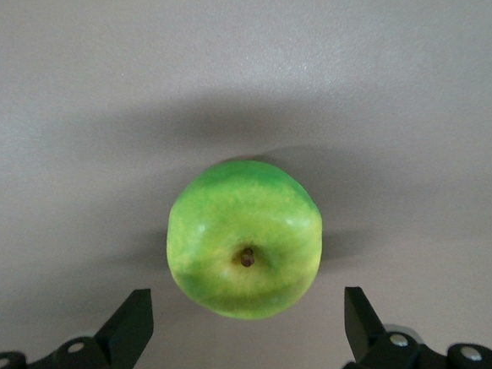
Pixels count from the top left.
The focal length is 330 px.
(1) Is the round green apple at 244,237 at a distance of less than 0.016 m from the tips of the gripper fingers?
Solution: No.
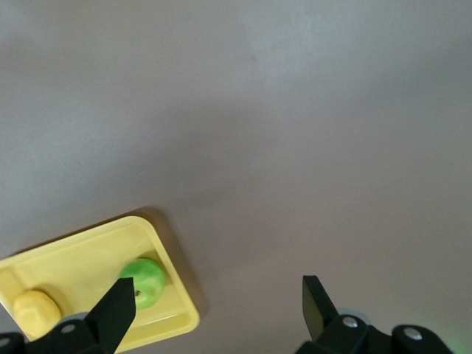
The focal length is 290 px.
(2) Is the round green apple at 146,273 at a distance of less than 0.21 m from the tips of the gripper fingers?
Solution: No.
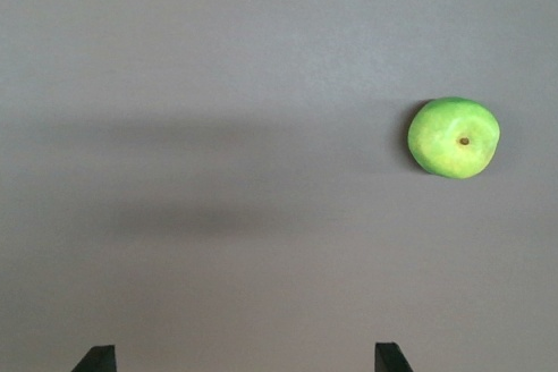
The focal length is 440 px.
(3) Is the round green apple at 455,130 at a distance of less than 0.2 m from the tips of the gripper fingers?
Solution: No.
